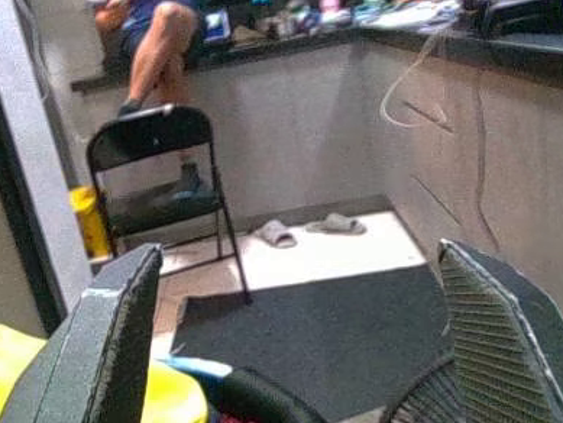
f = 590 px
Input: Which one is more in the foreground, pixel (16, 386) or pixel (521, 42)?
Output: pixel (16, 386)
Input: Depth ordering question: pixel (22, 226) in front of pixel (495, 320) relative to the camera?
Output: No.
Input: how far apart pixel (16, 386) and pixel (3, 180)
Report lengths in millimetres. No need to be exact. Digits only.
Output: 1108
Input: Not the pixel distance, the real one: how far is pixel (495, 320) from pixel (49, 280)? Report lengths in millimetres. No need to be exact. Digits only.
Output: 1208
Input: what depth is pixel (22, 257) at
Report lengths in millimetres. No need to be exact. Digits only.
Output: 1121
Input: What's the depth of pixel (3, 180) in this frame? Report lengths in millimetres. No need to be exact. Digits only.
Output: 1069
